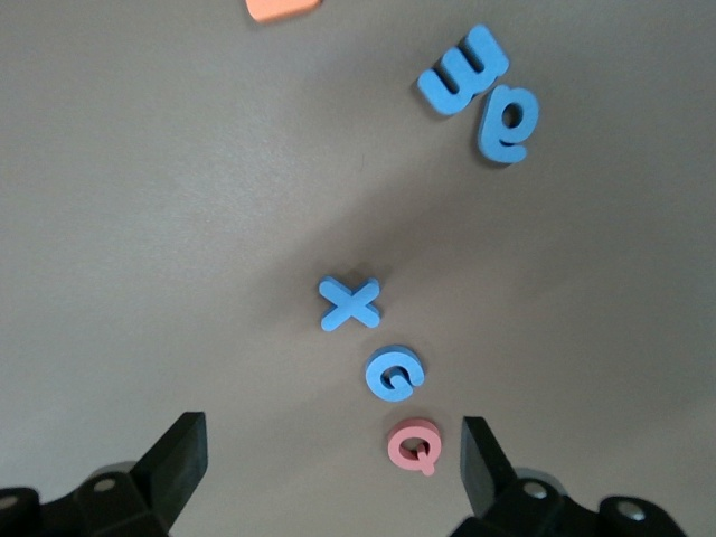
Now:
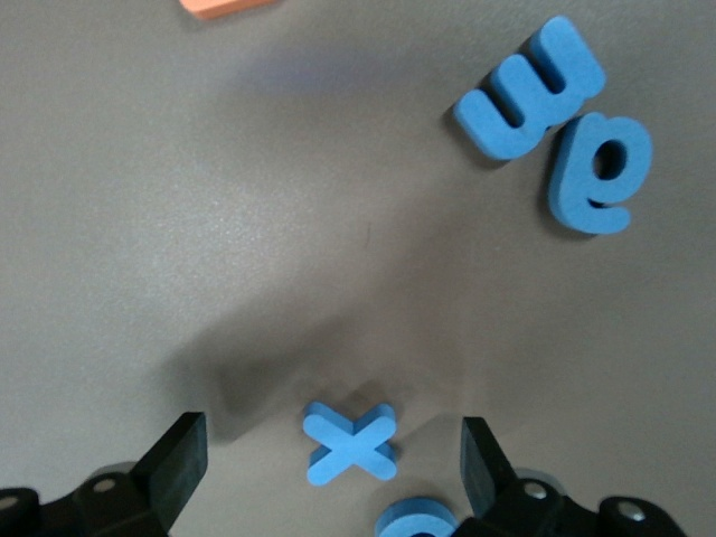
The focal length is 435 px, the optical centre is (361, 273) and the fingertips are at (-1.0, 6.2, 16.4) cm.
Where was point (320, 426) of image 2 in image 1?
[330, 290]
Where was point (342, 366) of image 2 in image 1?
[345, 251]
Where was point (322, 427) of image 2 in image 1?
[331, 290]
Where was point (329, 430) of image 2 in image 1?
[336, 292]
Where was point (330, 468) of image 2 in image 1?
[336, 318]
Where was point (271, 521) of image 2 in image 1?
[296, 359]
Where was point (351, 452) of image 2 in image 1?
[350, 307]
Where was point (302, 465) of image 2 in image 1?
[318, 318]
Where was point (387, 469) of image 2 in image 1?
[373, 320]
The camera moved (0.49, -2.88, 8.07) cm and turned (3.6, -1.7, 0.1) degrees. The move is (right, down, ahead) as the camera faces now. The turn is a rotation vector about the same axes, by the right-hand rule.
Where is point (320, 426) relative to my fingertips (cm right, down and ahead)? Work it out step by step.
Same point in image 1: (330, 290)
Lens distortion: small
Without the rotation = (330, 290) rotated by (-3.6, 1.7, -0.1) degrees = (343, 317)
Disparity in y = 317 - 426 = -109 px
Pixels from centre = 317 - 273 = 44 px
Depth = (focal length · move down - pixels from centre · move ahead) / disparity = (435 · (-2.88) - 44 · 8.07) / (-109) = (-1252.8 - 355.08) / (-109) = -1607.88 / (-109) = 14.8 cm
Right of the camera = (x - centre x) · depth / focal length = (320 - 361) · 14.8 / 435 = -1.4 cm
Down from the camera = (y - centre y) · depth / focal length = (426 - 273) · 14.8 / 435 = 5.2 cm
Offset = (right, down, depth) - fingertips = (-1.4, 5.2, 14.8) - (-1.0, 6.2, 16.4) = (-0.4, -1.0, -1.6) cm
Between the fingers? maybe
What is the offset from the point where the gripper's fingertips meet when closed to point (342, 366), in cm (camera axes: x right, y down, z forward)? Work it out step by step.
Same point in image 1: (345, 251)
Lens distortion: small
Without the rotation = (345, 251) rotated by (-3.6, 1.7, -0.1) degrees = (358, 278)
Disparity in y = 278 - 366 = -88 px
Pixels from centre = 278 - 273 = 5 px
Depth = (focal length · move down - pixels from centre · move ahead) / disparity = (435 · (-2.88) - 5 · 8.07) / (-88) = (-1252.8 - 40.35) / (-88) = -1293.15 / (-88) = 14.7 cm
Right of the camera = (x - centre x) · depth / focal length = (342 - 361) · 14.7 / 435 = -0.6 cm
Down from the camera = (y - centre y) · depth / focal length = (366 - 273) · 14.7 / 435 = 3.1 cm
Offset = (right, down, depth) - fingertips = (-0.6, 3.1, 14.7) - (-1.0, 6.2, 16.4) = (0.4, -3.1, -1.7) cm
Between the fingers? no
